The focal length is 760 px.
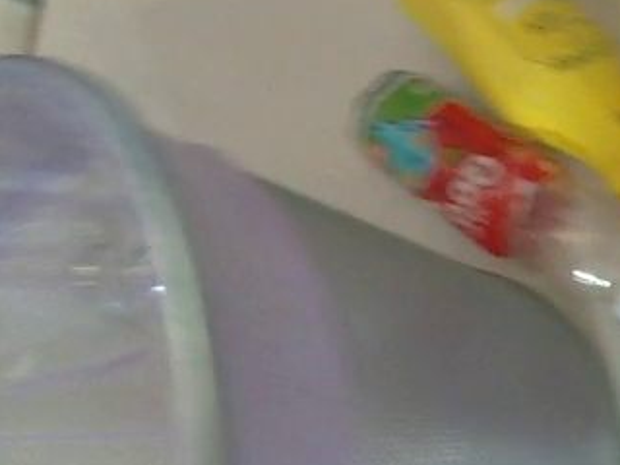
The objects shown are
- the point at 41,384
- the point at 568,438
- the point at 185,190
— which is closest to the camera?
the point at 185,190

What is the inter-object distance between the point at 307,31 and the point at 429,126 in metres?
0.204

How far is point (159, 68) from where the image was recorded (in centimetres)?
69.4

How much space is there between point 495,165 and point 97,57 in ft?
1.678

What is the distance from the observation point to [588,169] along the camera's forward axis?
0.373m

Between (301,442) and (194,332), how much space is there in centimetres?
4.0

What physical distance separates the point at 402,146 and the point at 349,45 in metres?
0.155

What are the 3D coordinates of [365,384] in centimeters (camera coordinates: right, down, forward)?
(1.5, 4.1, 20.3)

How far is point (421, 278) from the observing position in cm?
26.0

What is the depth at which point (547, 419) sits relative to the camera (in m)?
0.292

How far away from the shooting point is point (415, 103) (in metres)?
0.416

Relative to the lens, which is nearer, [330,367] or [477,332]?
[330,367]

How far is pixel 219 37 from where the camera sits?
25.35 inches

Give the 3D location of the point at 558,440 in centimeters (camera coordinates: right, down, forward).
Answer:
(10.1, 8.4, 29.6)

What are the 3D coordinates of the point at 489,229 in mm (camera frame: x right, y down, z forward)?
(90, -1, 375)

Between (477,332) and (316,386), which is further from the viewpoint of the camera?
(477,332)

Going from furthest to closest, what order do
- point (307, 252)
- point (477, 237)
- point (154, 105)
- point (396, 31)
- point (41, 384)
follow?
point (154, 105)
point (396, 31)
point (477, 237)
point (41, 384)
point (307, 252)

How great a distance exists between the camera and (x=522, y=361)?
11.54 inches

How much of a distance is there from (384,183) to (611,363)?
0.189 meters

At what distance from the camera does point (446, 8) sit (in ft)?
1.302

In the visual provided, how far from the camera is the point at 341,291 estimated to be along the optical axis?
21.2 cm

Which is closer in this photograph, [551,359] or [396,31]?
[551,359]

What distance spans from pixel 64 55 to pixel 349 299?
26.81 inches
